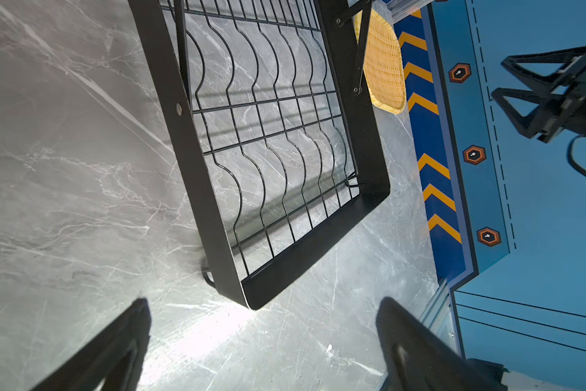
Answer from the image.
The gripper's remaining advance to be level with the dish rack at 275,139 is 9.0 inches.
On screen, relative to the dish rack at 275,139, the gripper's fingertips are lower.
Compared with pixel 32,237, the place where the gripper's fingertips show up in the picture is lower.
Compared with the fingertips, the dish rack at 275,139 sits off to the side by 0.4 inches right.
